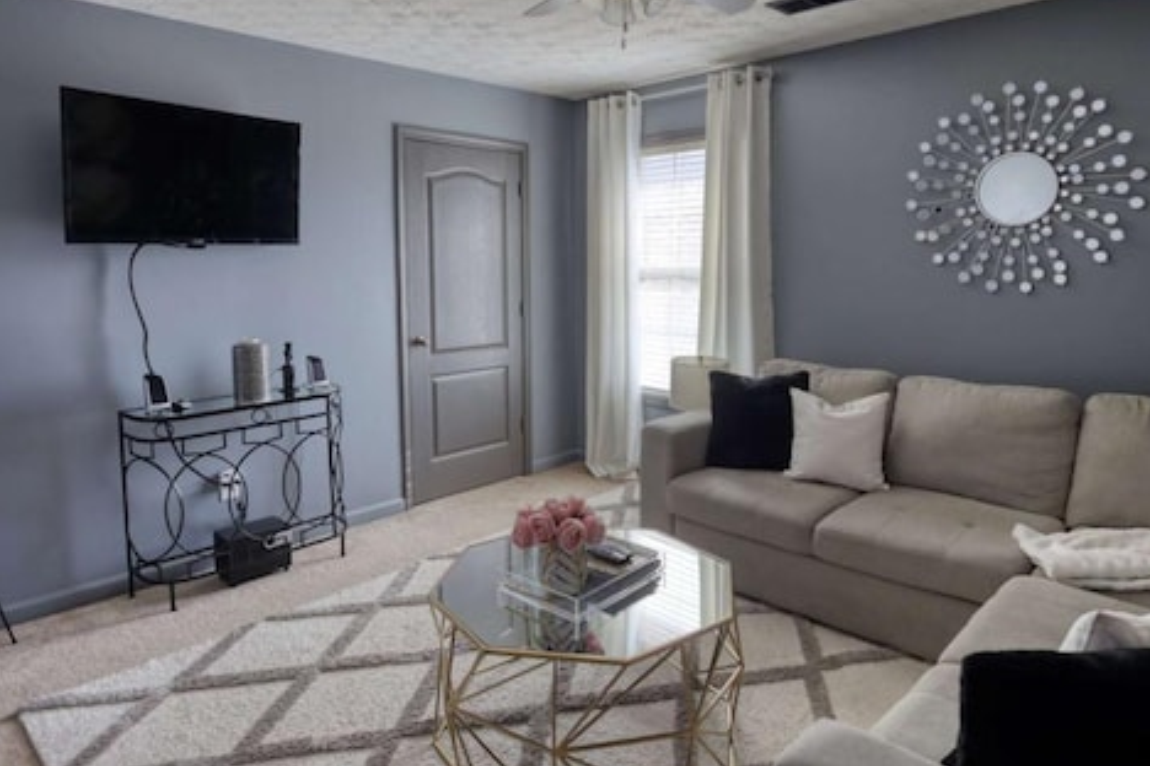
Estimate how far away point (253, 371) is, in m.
3.31
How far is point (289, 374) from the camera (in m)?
3.50
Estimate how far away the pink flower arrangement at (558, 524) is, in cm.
211.8
